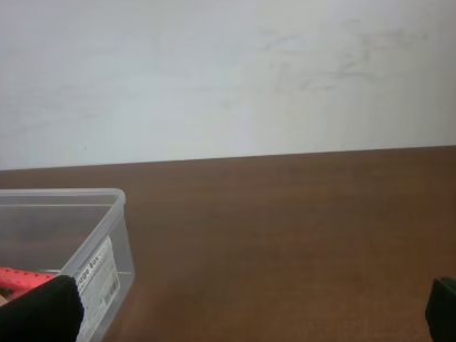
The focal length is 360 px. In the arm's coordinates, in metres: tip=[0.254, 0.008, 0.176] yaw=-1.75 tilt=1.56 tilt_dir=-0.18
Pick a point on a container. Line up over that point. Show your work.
Container: at (41, 231)
Going straight down, the gripper lands: below the picture
Gap right in the picture ≈ -0.231 m
Gap up in the picture ≈ 0.236 m
Picture right, in the arm's axes = (cos(yaw), sin(yaw)) = (cos(-1.75), sin(-1.75)) = (-0.178, -0.984)
Picture up, in the arm's axes = (-sin(yaw), cos(yaw)) = (0.984, -0.178)
Move = gap right × picture right + gap up × picture up = -0.231 × (-0.178, -0.984) + 0.236 × (0.984, -0.178) = (0.273, 0.185) m
New position = tip + move = (0.254, 0.008) + (0.273, 0.185) = (0.527, 0.193) m
Distance to move = √(0.273² + 0.185²) = 0.330 m
Lined up before moving (within 0.02 m)? 0.330 ≥ 0.02, so no
